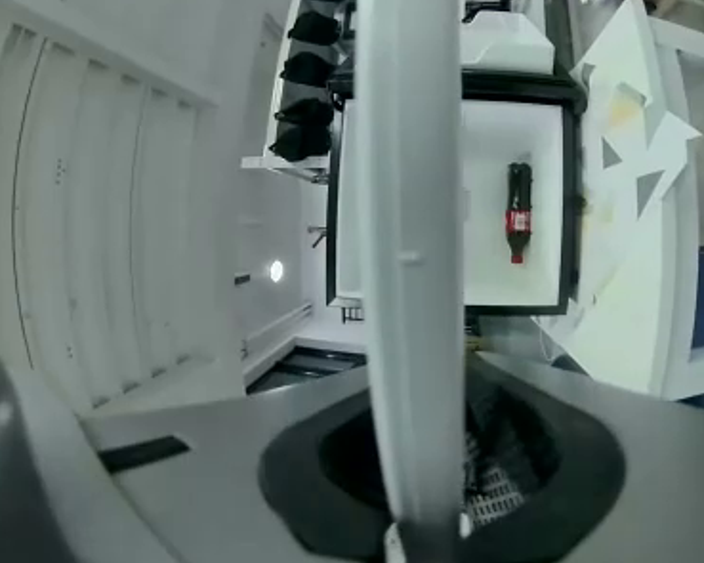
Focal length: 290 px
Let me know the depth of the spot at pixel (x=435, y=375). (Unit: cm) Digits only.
6.1

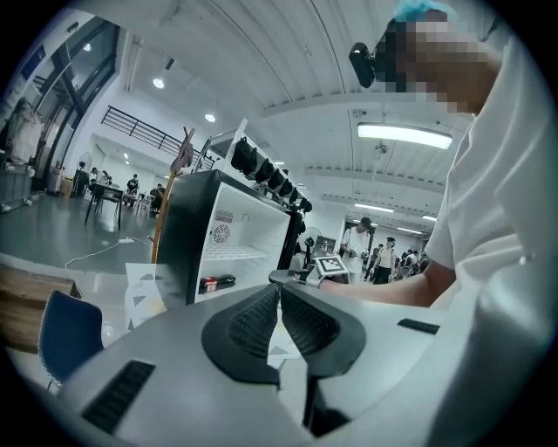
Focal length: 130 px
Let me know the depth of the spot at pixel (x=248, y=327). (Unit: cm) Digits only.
6.8

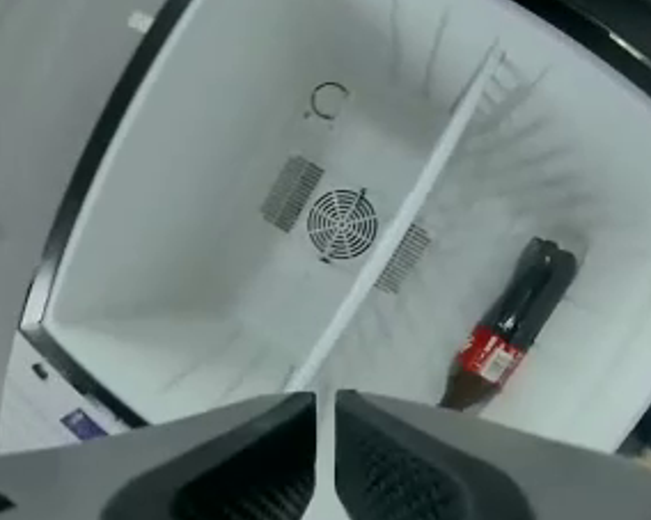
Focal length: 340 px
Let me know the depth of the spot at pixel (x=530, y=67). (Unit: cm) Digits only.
19.5

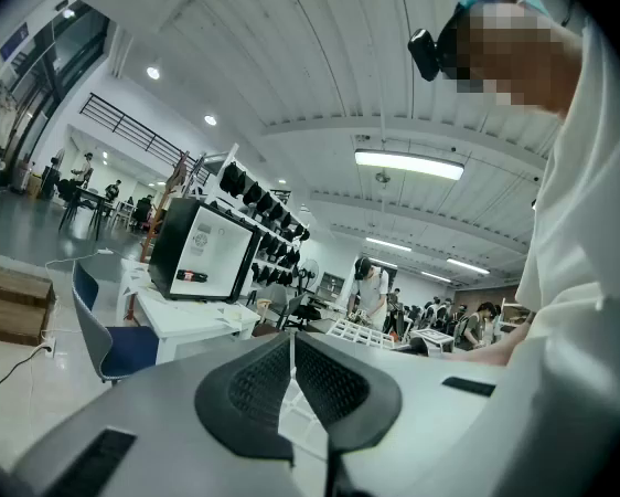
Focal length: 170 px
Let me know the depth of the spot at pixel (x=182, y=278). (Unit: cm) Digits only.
73.8

